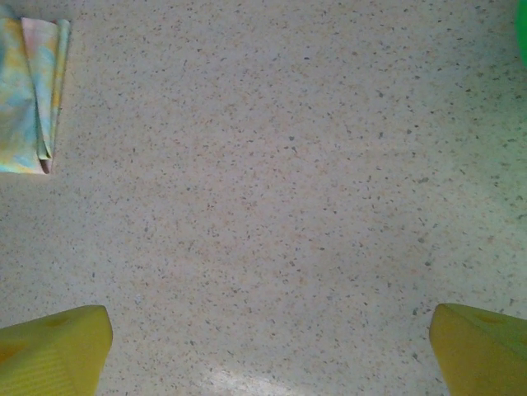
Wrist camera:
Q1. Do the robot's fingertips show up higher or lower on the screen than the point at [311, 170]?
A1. lower

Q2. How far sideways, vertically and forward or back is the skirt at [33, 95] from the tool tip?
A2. 10.5 inches left, 0.8 inches up, 12.1 inches forward

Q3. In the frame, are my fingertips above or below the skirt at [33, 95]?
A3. below

